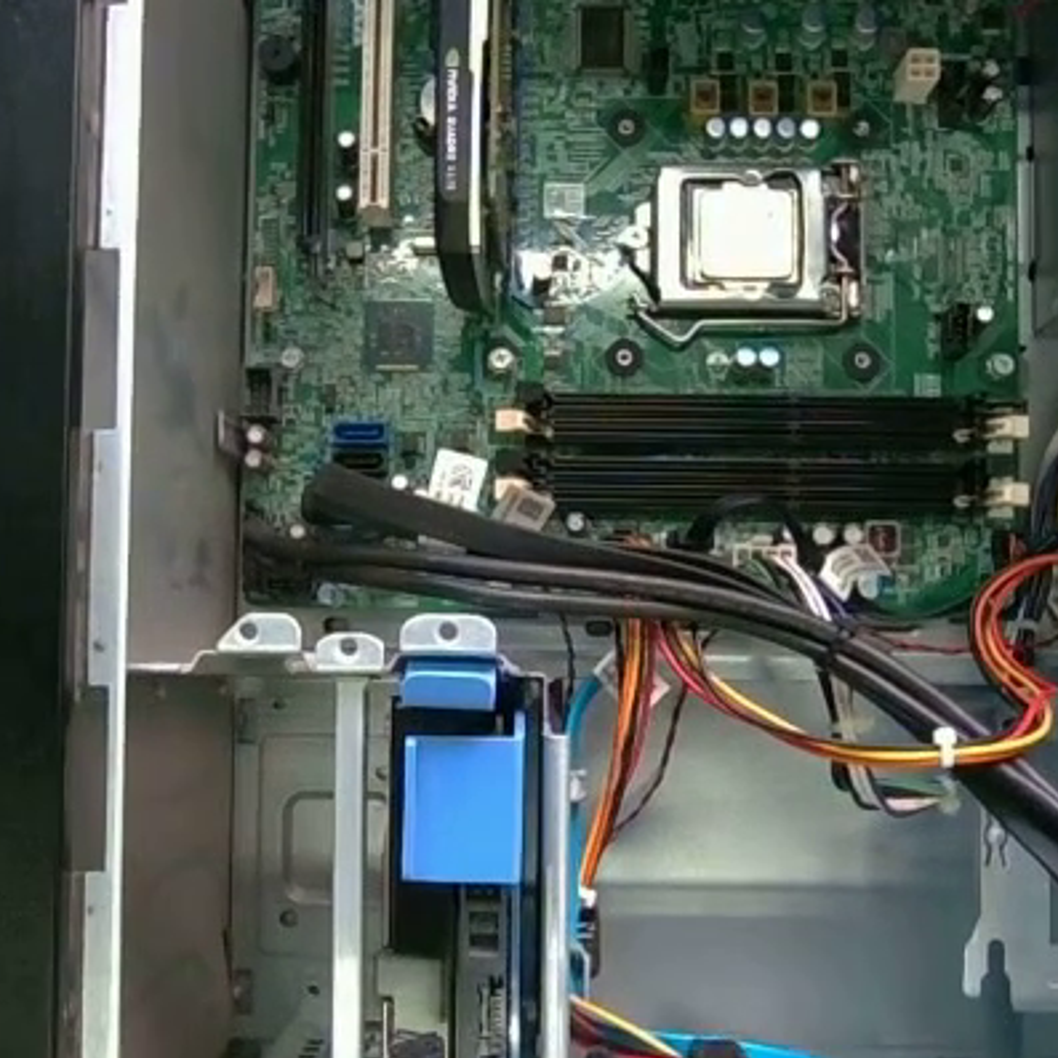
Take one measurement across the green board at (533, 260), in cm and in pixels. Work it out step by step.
Real span: about 24.7 cm
Opposite edges: (249, 264), (1016, 255)
Span in the image = sqrt((1016 - 249)^2 + (264 - 255)^2) = 767 px
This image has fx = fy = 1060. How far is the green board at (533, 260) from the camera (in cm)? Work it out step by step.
Depth = focal length * real span / span in the image = 1060 * 24.7 / 767 = 34.1 cm
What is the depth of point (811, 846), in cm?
34.5
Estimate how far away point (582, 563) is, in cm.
26.4
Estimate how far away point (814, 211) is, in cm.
33.2
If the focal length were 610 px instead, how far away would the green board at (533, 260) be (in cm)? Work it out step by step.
Depth = focal length * real span / span in the image = 610 * 24.7 / 767 = 19.6 cm
